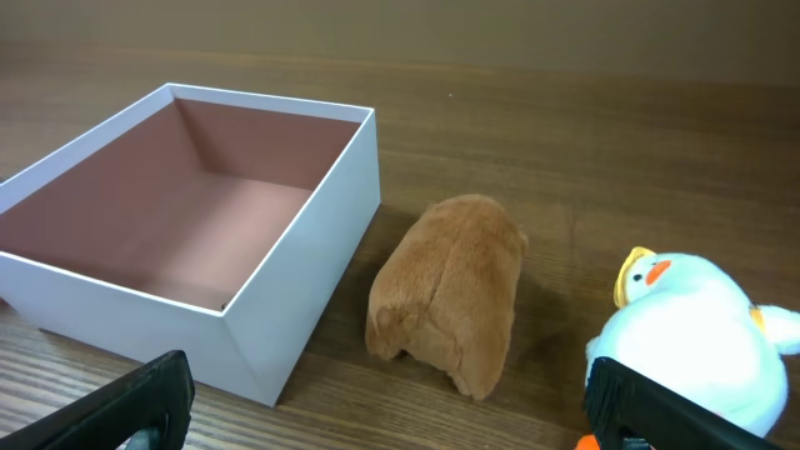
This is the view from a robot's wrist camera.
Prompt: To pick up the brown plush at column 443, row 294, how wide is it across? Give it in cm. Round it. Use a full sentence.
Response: To fit around the brown plush at column 443, row 294, the fingers should spread 7 centimeters.

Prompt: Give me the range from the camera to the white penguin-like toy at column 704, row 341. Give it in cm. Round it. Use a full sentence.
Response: The depth at the white penguin-like toy at column 704, row 341 is 17 centimeters.

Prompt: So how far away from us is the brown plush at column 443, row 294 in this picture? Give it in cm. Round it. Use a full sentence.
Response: From where the picture was taken, the brown plush at column 443, row 294 is about 20 centimeters away.

